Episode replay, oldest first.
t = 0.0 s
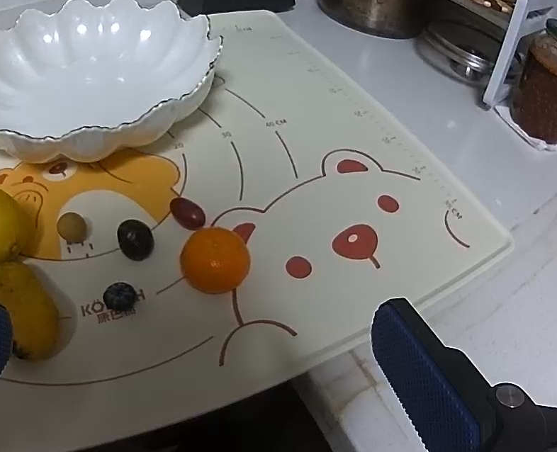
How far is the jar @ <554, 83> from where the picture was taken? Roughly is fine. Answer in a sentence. The camera's distance to the jar @ <554, 83> comes out to 44 cm.
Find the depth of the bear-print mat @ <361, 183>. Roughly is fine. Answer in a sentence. Along the camera's viewing axis, the bear-print mat @ <361, 183> is 40 cm out.
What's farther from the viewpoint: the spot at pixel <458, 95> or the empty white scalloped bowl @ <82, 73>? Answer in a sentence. Of the spot at pixel <458, 95> and the empty white scalloped bowl @ <82, 73>, the camera is farther from the spot at pixel <458, 95>.
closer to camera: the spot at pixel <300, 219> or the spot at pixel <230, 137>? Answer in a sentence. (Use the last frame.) In the depth comparison of the spot at pixel <300, 219> and the spot at pixel <230, 137>, the closer one is the spot at pixel <300, 219>.
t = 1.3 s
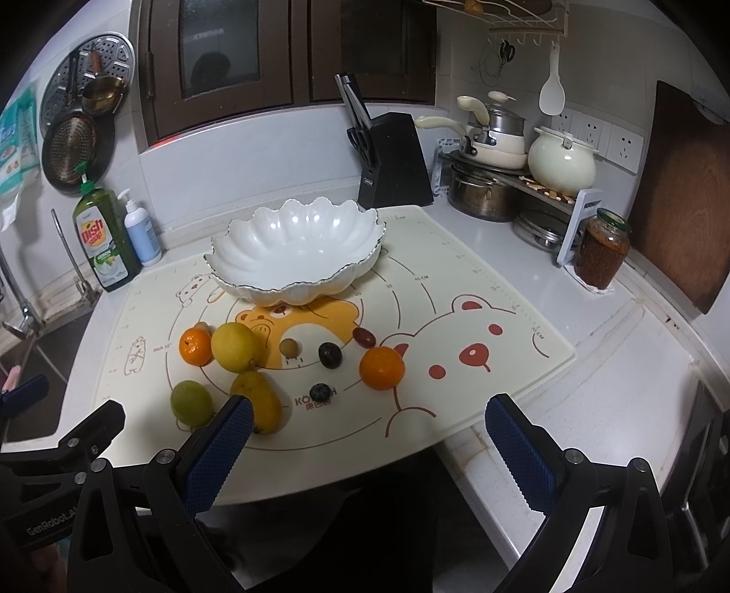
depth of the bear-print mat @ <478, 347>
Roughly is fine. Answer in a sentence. The camera is separated from the bear-print mat @ <478, 347> by 33 cm.
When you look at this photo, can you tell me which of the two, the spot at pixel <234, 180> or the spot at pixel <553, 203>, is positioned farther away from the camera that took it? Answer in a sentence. When the spot at pixel <234, 180> and the spot at pixel <553, 203> are compared by camera distance, the farther is the spot at pixel <234, 180>.
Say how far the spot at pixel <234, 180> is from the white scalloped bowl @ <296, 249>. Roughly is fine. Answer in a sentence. A straight line from the spot at pixel <234, 180> to the white scalloped bowl @ <296, 249> would be 26 cm long.
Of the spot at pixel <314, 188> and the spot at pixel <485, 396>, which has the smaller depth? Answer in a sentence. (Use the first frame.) Of the spot at pixel <314, 188> and the spot at pixel <485, 396>, nearest the camera position is the spot at pixel <485, 396>.
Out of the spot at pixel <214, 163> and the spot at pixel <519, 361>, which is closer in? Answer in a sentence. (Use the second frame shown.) Between the spot at pixel <519, 361> and the spot at pixel <214, 163>, the nearer to the camera turns out to be the spot at pixel <519, 361>.
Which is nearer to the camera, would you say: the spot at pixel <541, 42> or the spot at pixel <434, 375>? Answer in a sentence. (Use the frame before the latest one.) Between the spot at pixel <541, 42> and the spot at pixel <434, 375>, the one that comes first in depth is the spot at pixel <434, 375>.
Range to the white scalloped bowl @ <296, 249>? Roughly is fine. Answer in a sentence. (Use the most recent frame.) In camera coordinates, the white scalloped bowl @ <296, 249> has a depth of 49 cm.
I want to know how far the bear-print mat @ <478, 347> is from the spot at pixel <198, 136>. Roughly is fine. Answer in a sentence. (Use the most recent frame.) A string stretched from the bear-print mat @ <478, 347> to the spot at pixel <198, 136> would measure 66 cm.
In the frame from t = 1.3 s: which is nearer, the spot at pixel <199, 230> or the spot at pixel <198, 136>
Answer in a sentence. Of the spot at pixel <198, 136> and the spot at pixel <199, 230>, the one nearer the lens is the spot at pixel <198, 136>.
